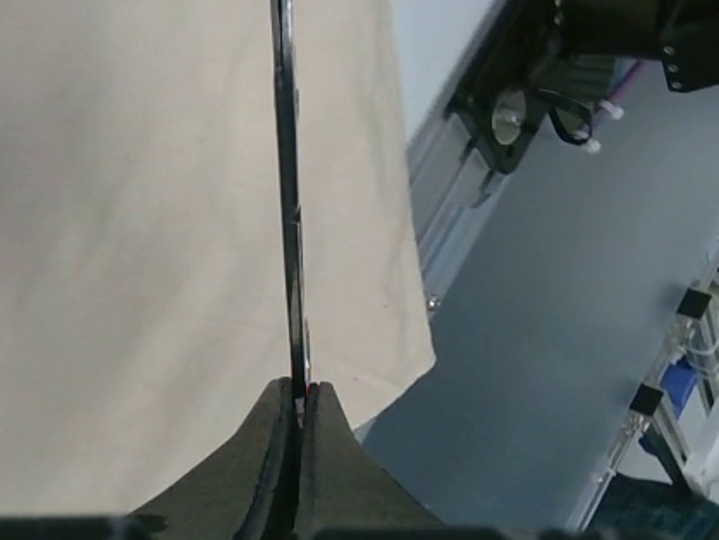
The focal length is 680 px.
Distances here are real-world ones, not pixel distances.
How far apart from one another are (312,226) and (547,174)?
20.6cm

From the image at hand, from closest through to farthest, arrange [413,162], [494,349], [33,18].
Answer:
[33,18] < [413,162] < [494,349]

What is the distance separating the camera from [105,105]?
20.1 cm

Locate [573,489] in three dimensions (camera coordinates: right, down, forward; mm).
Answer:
(212, 217, 663)

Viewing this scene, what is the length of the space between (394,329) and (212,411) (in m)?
0.107

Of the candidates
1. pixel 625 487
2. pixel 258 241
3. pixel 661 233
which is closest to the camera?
pixel 258 241

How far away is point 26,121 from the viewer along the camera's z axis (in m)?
0.185

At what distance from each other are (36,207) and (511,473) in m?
0.438

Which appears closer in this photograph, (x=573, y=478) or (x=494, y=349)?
(x=494, y=349)

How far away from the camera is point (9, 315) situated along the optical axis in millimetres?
195

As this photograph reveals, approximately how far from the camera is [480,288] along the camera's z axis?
40.9 centimetres

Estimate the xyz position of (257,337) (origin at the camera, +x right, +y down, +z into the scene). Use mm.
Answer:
(-42, 28, 273)

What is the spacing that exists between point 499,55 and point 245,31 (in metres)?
0.154

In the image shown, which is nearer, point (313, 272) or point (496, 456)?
point (313, 272)

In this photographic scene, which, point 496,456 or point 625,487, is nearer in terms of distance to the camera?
point 496,456

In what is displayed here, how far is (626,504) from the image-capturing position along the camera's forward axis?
95.7 cm

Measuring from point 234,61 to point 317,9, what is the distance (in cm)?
4.1

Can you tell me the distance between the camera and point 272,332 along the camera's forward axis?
0.917 feet

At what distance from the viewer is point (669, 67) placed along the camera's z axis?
1.079 feet

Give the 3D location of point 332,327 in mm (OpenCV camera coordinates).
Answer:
(-12, 26, 306)

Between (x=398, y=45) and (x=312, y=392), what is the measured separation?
0.205 meters

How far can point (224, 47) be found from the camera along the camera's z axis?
22.6 centimetres

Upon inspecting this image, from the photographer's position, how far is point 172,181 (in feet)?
0.738
